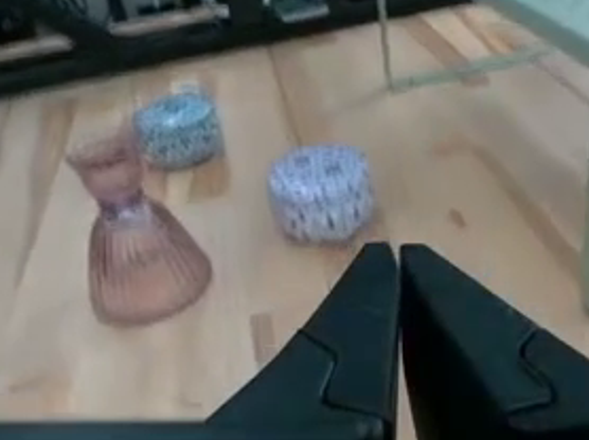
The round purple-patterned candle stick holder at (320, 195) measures 5.8 cm across.
